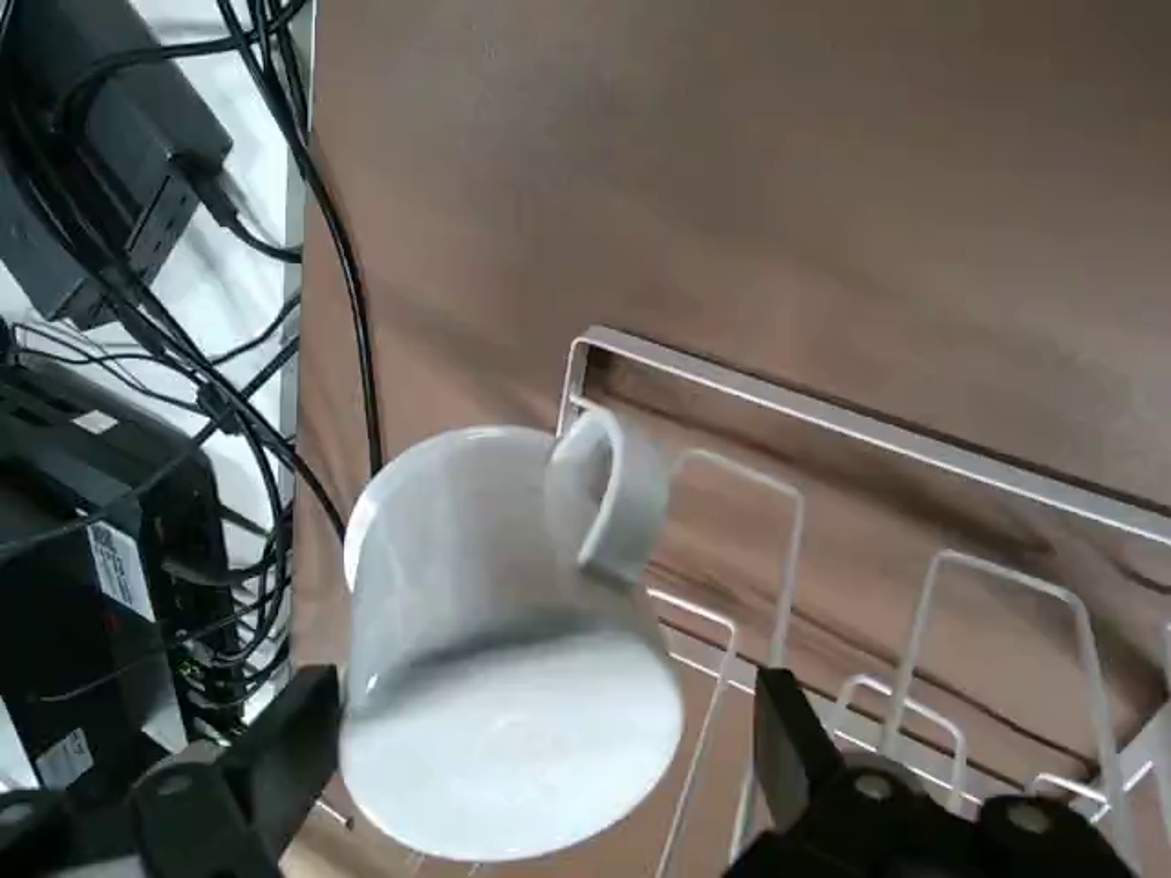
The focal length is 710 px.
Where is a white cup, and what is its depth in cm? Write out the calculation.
Location: (515, 721)
Edge pixels: (352, 646), (657, 629)
Span in pixels = √((657 - 352)² + (646 - 629)²) = 305 px
True span ≈ 6.1 cm
Depth = focal length · true span / span in pixels = 710 · 6.1 / 305 = 14.2 cm
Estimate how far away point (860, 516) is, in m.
0.257
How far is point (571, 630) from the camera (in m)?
0.128
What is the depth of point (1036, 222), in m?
0.194
